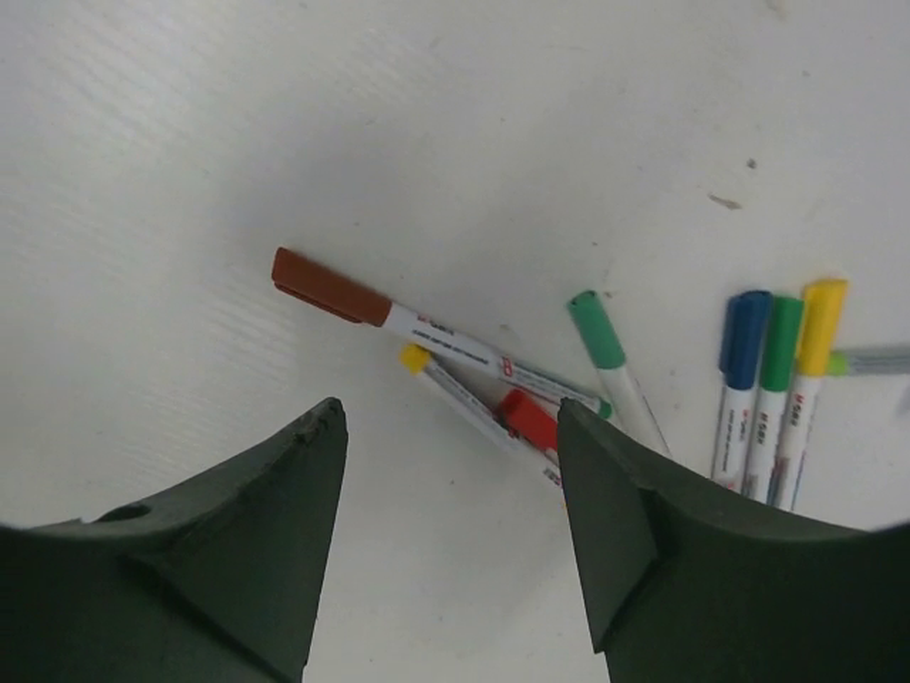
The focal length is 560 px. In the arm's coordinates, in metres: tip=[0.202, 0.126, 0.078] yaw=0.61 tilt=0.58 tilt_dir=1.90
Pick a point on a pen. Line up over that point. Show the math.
Pen: at (299, 276)
Spot straight below the gripper: (424, 340)
Gap right in the picture ≈ -0.043 m
Gap up in the picture ≈ 0.026 m
Picture right, in the arm's axes = (cos(yaw), sin(yaw)) = (cos(0.61), sin(0.61)) = (0.820, 0.573)
Picture up, in the arm's axes = (-sin(yaw), cos(yaw)) = (-0.573, 0.820)
Move = gap right * picture right + gap up * picture up = -0.043 * (0.820, 0.573) + 0.026 * (-0.573, 0.820) = (-0.050, -0.003) m
New position = tip + move = (0.202, 0.126) + (-0.050, -0.003) = (0.152, 0.123) m
Length of the move = sqrt((-0.050)^2 + (-0.003)^2) = 0.050 m
Already lined up (within 0.02 m)? 0.050 >= 0.02, so no
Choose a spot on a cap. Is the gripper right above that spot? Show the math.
Cap: at (586, 309)
Spot straight below the gripper: (424, 340)
Gap right in the picture ≈ 0.061 m
Gap up in the picture ≈ 0.010 m
Picture right, in the arm's axes = (cos(yaw), sin(yaw)) = (cos(0.61), sin(0.61)) = (0.820, 0.573)
Picture up, in the arm's axes = (-sin(yaw), cos(yaw)) = (-0.573, 0.820)
Move = gap right * picture right + gap up * picture up = 0.061 * (0.820, 0.573) + 0.010 * (-0.573, 0.820) = (0.044, 0.043) m
New position = tip + move = (0.202, 0.126) + (0.044, 0.043) = (0.246, 0.169) m
Length of the move = sqrt(0.044^2 + 0.043^2) = 0.062 m
Lined up (within 0.02 m)? 0.062 >= 0.02, so no
